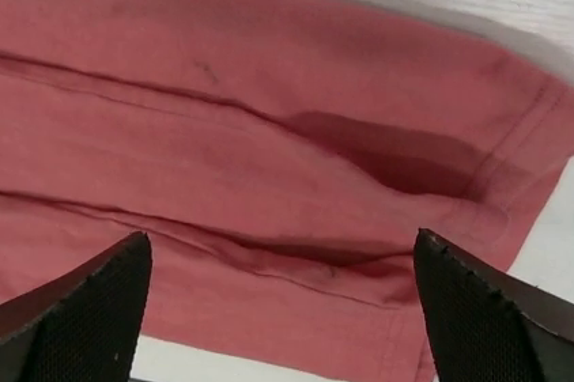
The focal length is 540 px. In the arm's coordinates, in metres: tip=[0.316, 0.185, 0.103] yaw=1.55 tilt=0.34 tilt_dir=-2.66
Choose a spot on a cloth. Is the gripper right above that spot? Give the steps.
Cloth: pixel (57, 90)
Spot straight below the gripper: (321, 90)
Gap right in the picture ≈ -0.121 m
Gap up in the picture ≈ -0.008 m
Picture right, in the arm's axes = (cos(yaw), sin(yaw)) = (cos(1.55), sin(1.55)) = (0.021, 1.000)
Picture up, in the arm's axes = (-sin(yaw), cos(yaw)) = (-1.000, 0.021)
Move = gap right × picture right + gap up × picture up = -0.121 × (0.021, 1.000) + (-0.008) × (-1.000, 0.021) = (0.005, -0.121) m
Goal = tip + move = (0.316, 0.185) + (0.005, -0.121) = (0.321, 0.064) m
Distance to move = √(0.005² + (-0.121)²) = 0.121 m
Lined up (within 0.02 m)? 0.121 ≥ 0.02, so no
